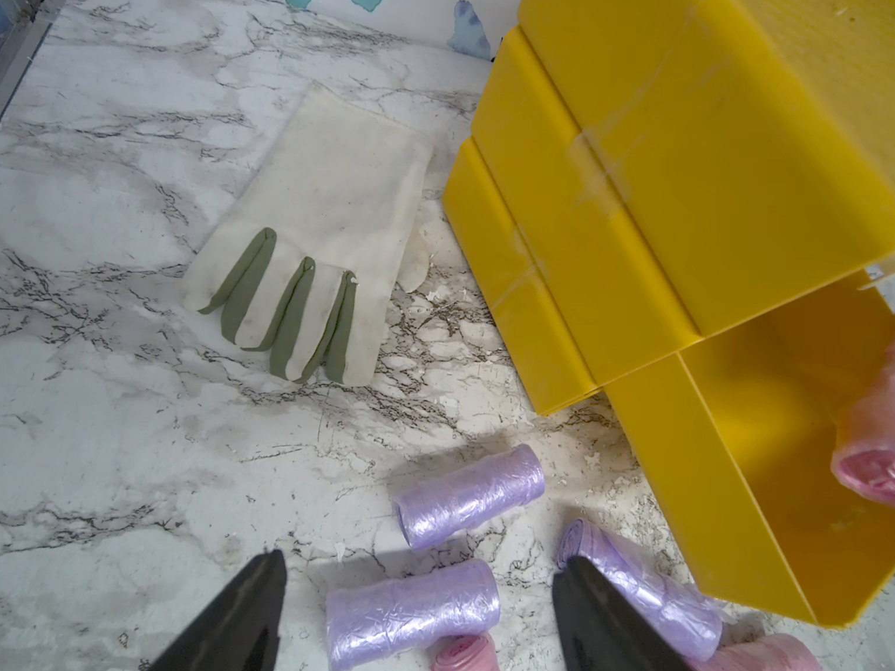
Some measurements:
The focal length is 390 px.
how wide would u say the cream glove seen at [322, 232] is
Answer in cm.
14.0
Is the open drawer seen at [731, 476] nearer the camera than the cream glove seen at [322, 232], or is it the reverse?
open drawer
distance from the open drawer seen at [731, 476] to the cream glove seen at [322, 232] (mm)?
299
